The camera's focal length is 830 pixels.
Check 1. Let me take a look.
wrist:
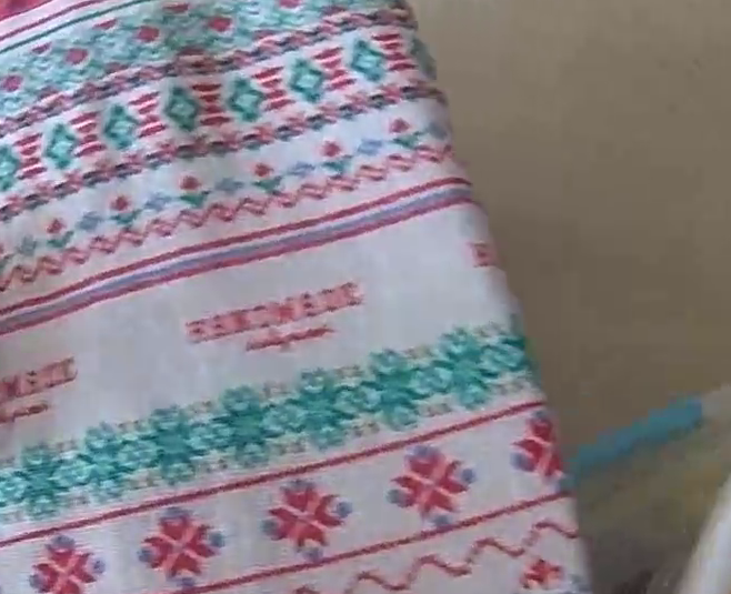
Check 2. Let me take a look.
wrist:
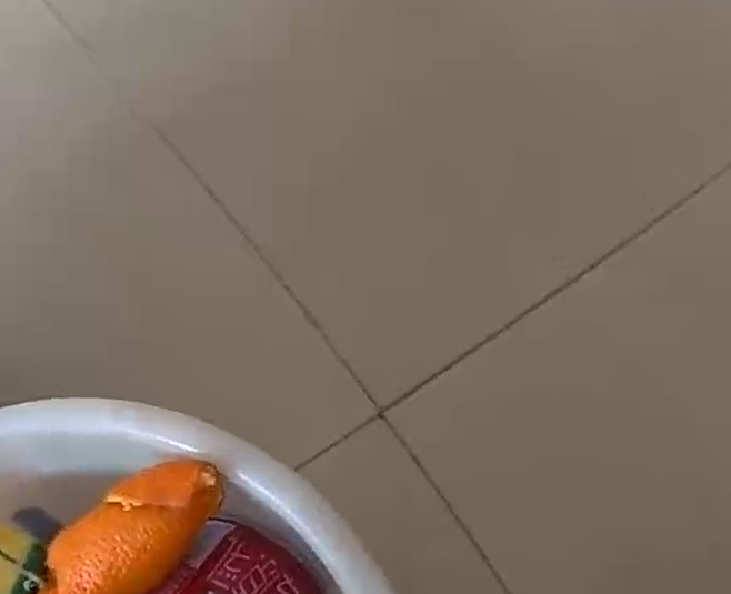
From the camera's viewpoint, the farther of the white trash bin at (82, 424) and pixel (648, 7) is pixel (648, 7).
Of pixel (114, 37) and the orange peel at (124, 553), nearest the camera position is the orange peel at (124, 553).
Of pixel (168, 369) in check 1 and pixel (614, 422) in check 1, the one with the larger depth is pixel (614, 422) in check 1.
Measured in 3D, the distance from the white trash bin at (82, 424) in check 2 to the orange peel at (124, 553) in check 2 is 0.037 m.
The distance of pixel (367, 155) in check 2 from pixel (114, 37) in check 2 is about 0.262 m.
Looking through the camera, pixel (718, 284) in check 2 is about 0.602 m away.
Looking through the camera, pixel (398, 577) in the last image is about 0.497 m away.
